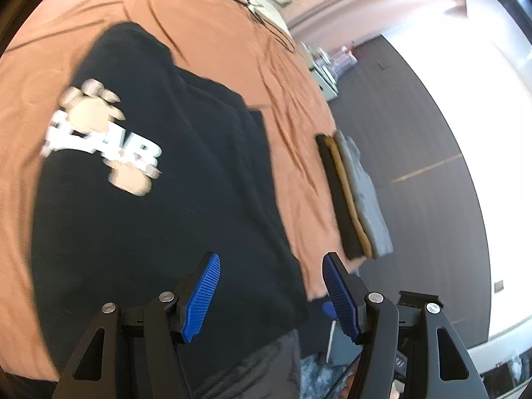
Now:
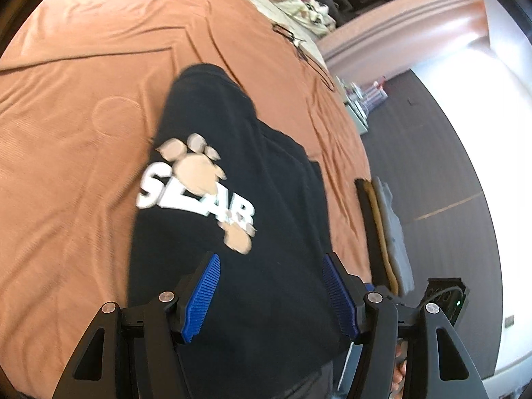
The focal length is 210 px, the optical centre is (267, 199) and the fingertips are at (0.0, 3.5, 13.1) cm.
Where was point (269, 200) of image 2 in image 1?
[185, 143]
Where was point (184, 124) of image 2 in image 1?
[87, 75]
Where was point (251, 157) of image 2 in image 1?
[164, 101]
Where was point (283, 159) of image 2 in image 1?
[209, 105]
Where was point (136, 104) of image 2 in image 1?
[59, 73]
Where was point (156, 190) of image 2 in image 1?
[53, 137]
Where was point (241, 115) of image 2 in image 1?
[155, 62]
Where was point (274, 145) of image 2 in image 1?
[197, 91]
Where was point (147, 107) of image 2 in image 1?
[67, 73]
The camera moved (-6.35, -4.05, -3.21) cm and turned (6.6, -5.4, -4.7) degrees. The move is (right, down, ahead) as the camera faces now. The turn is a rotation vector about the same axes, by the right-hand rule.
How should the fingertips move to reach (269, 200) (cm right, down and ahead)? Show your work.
In image 1: (185, 143)
Lens distortion: too large to triangulate
Depth by eye ≈ 24.3 cm
Right of the camera = (x - centre x) * depth / focal length = (269 - 267) * 24.3 / 210 = 0.2 cm
Down from the camera = (y - centre y) * depth / focal length = (200 - 199) * 24.3 / 210 = 0.1 cm
Offset = (right, down, depth) - fingertips = (0.2, 0.1, 24.3) - (0.0, 3.5, 13.1) = (0.2, -3.4, 11.2) cm
Is that point where the fingertips would close? no
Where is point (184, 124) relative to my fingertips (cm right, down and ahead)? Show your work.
In image 1: (87, 75)
Lens distortion: too large to triangulate
Depth by eye ≈ 16.7 cm
Right of the camera ≈ -7.4 cm
Down from the camera ≈ -6.7 cm
Offset = (right, down, depth) - fingertips = (-7.4, -6.7, 16.7) - (0.0, 3.5, 13.1) = (-7.4, -10.2, 3.6) cm
Is that point where the fingertips would close? no
